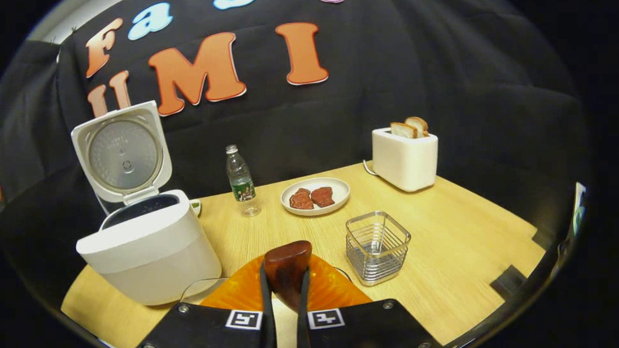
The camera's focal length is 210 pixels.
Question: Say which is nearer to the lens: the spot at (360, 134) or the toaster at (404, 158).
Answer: The toaster at (404, 158).

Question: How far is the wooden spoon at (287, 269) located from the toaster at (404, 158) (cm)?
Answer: 48.7 cm.

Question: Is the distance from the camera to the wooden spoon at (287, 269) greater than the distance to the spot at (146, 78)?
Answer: No.

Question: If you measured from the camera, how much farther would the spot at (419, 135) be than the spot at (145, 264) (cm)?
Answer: 31.3 cm.

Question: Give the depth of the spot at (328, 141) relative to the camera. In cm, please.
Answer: 80.4 cm.

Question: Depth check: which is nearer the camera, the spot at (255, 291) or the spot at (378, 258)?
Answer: The spot at (255, 291).

